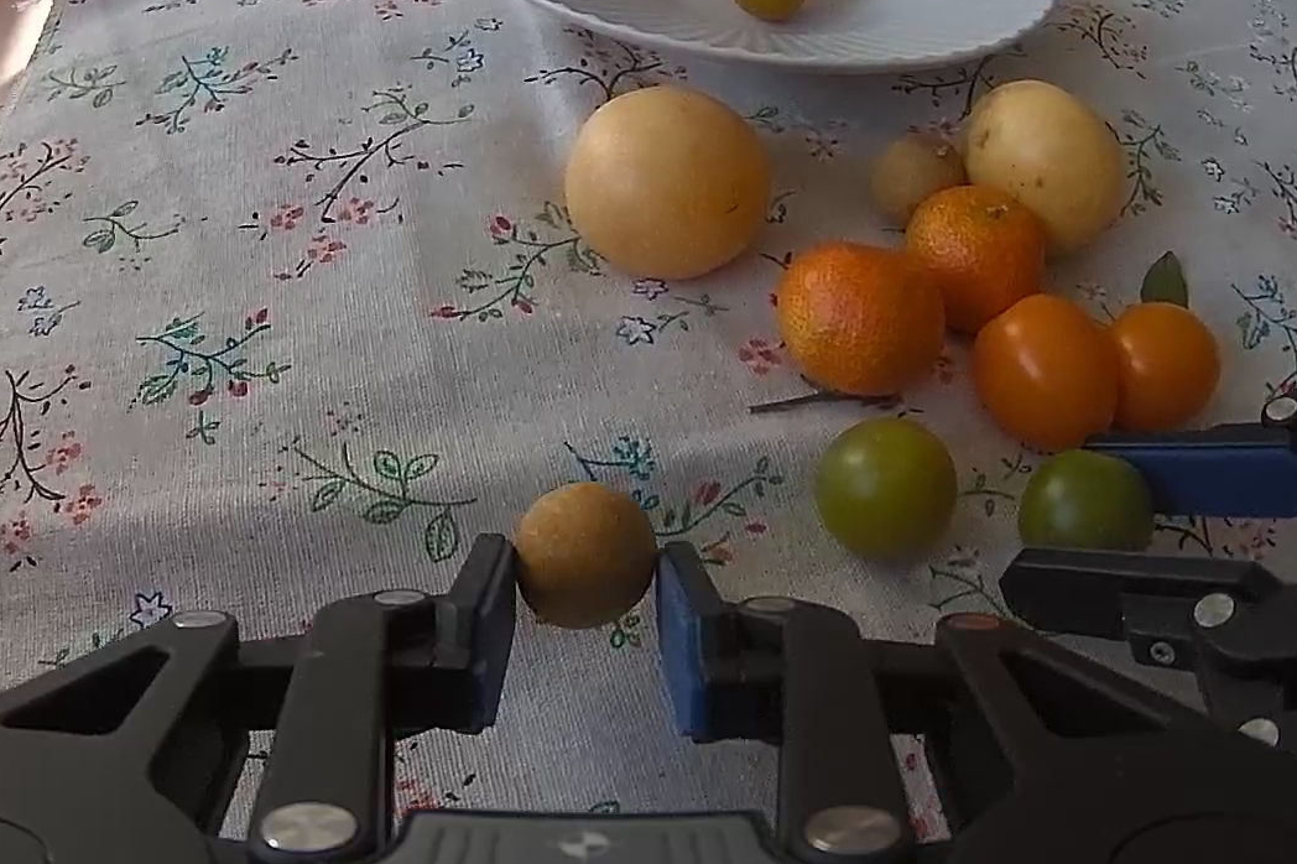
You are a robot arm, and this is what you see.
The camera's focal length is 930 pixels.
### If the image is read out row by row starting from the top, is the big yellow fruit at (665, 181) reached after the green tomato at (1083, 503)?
no

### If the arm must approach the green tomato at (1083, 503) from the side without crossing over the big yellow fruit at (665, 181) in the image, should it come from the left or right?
right

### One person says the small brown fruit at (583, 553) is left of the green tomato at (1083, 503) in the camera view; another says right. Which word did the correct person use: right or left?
left

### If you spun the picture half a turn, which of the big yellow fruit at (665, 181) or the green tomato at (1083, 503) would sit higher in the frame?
the green tomato

